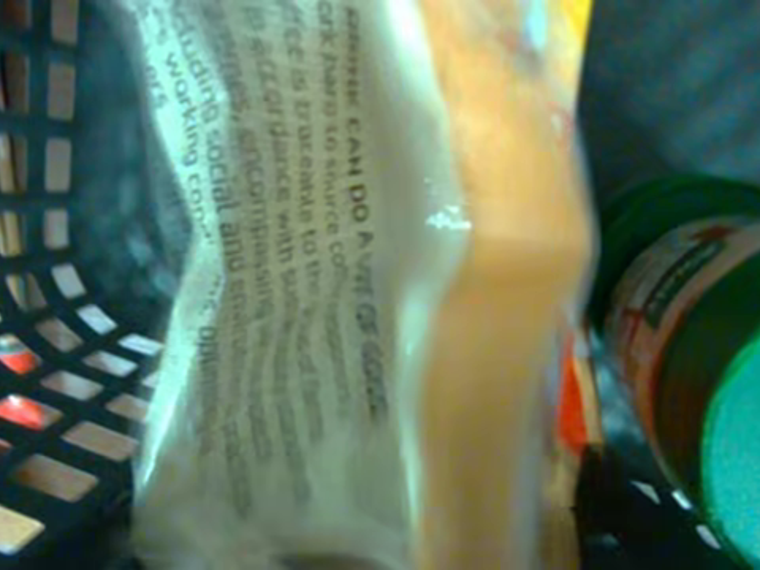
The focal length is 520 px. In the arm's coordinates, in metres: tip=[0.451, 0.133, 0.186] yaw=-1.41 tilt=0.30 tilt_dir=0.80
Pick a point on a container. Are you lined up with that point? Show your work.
Container: at (749, 314)
Where the gripper would land: (457, 294)
Offset right in the image ≈ 0.057 m
Offset up in the image ≈ 0.032 m, after correcting for the viewing angle (in raw pixels, the point is below the landing spot)
Image right, in the arm's axes = (cos(yaw), sin(yaw)) = (cos(-1.41), sin(-1.41)) = (0.160, -0.987)
Image up, in the arm's axes = (-sin(yaw), cos(yaw)) = (0.987, 0.160)
Move = offset right × image right + offset up × image up = 0.057 × (0.160, -0.987) + 0.032 × (0.987, 0.160) = (0.041, -0.051) m
Target = tip + move = (0.451, 0.133) + (0.041, -0.051) = (0.492, 0.082) m
Distance to move = √(0.041² + (-0.051)²) = 0.065 m
Lined up (within 0.02 m)? 0.065 ≥ 0.02, so no
